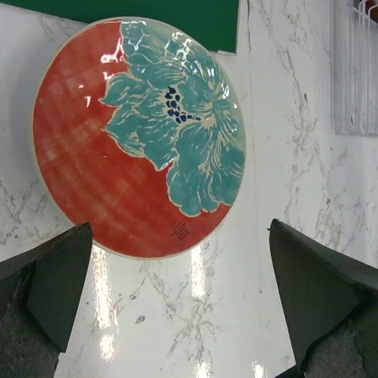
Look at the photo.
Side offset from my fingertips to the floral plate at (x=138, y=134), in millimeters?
About 38 mm left.
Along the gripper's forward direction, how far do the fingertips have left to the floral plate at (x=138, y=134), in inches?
It's 5.6 in.
